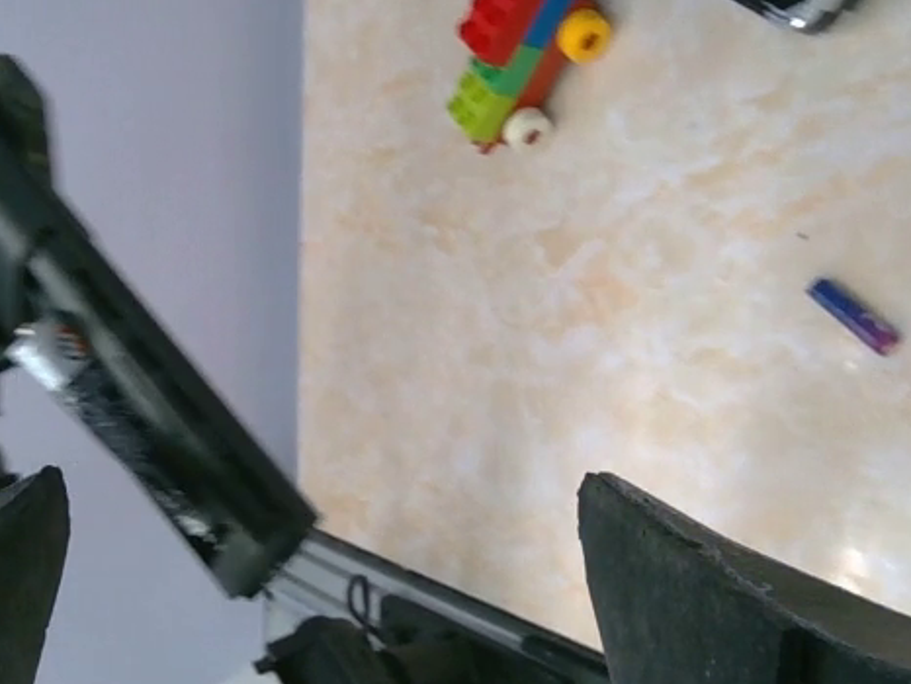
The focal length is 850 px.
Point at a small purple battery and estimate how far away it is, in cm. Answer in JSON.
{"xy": [865, 323], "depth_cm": 36.2}
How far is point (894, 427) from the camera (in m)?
0.358
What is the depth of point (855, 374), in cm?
37.2
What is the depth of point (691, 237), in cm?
44.0
